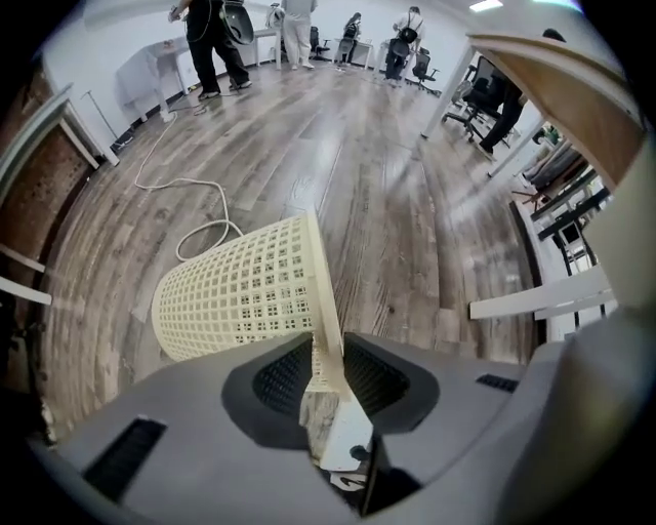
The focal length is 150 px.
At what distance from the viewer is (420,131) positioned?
0.779 m

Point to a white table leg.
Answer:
[532, 304]

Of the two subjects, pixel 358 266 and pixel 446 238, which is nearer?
pixel 358 266

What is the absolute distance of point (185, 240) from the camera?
1.146 ft

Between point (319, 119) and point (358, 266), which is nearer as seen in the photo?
point (358, 266)

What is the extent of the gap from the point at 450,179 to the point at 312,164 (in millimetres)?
706

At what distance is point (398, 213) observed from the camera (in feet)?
1.536

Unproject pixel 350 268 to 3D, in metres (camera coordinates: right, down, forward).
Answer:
(0.060, 0.029, 0.382)

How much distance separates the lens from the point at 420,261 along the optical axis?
16.20 inches

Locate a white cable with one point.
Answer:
[206,183]

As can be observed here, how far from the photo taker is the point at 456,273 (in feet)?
1.356

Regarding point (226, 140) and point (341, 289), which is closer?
point (341, 289)

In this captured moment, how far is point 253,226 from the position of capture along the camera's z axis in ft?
1.294

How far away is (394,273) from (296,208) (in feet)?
1.076

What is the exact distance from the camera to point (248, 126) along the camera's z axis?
0.600 metres

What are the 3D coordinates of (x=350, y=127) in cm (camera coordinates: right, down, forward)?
(12.7, -68.9, 67.0)

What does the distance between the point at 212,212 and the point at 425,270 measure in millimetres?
660

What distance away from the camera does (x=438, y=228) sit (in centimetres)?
47.2

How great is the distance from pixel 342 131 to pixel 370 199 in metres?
0.470
